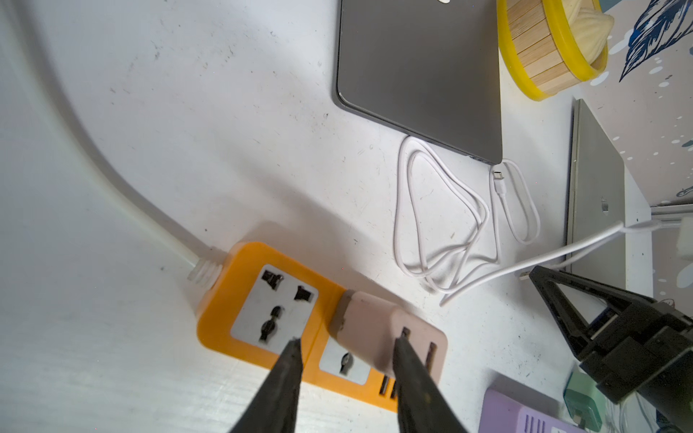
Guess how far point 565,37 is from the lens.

Approx. 10.9 inches.

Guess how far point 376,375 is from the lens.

Approx. 5.7 inches.

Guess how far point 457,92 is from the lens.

Approx. 9.6 inches.

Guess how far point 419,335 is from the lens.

Approx. 4.2 inches.

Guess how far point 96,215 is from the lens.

Approx. 4.5 inches.

